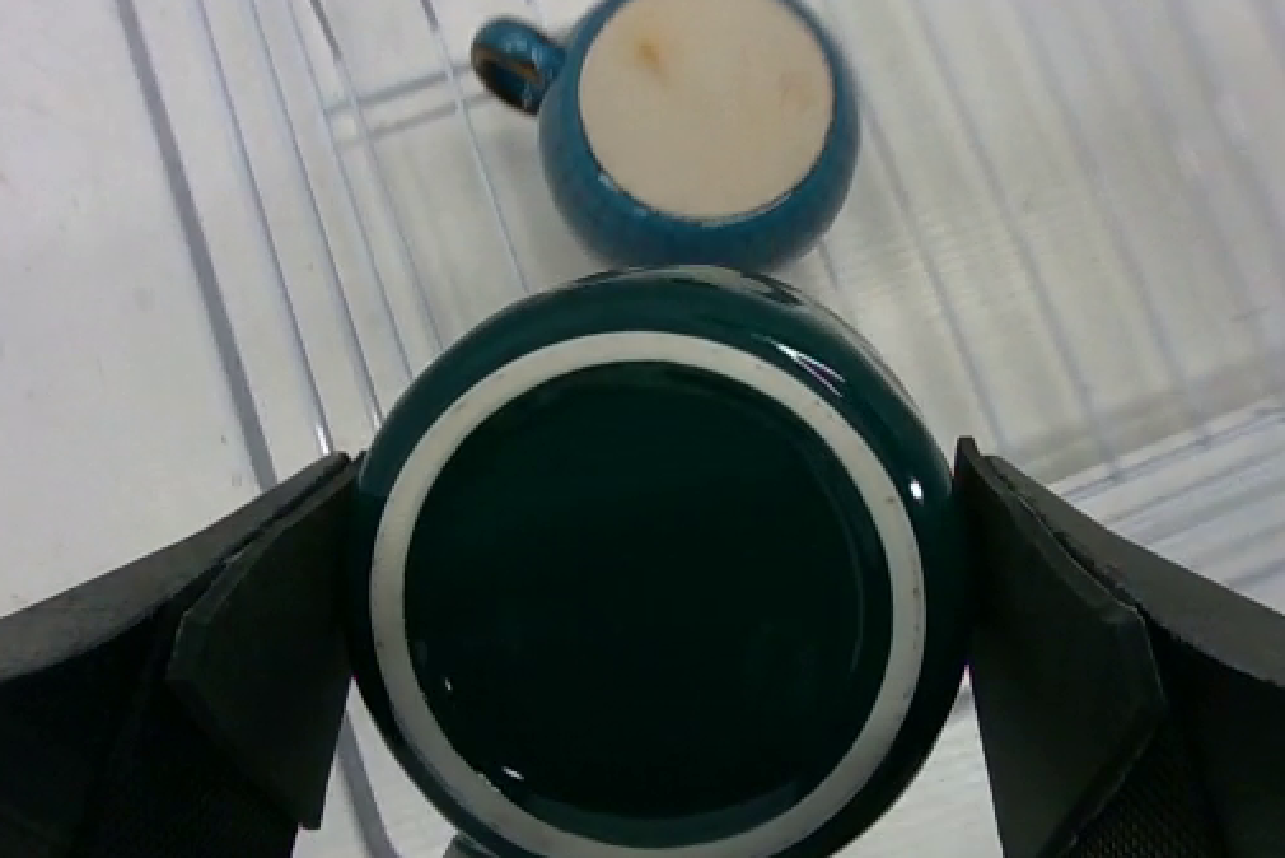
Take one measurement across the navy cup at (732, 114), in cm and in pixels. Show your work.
Physical span ≈ 7.8 cm
Edges: (546, 170), (850, 79)
Span in pixels = √((850 - 546)² + (170 - 79)²) = 317 px
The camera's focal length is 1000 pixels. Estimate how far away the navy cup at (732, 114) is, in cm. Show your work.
Depth = focal length × physical span / span in pixels = 1000 × 7.8 / 317 = 24.6 cm
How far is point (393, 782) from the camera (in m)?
0.300
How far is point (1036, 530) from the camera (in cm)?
11.3
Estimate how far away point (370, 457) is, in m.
0.120
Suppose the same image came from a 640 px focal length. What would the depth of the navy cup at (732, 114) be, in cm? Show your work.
Depth = focal length × physical span / span in pixels = 640 × 7.8 / 317 = 15.7 cm
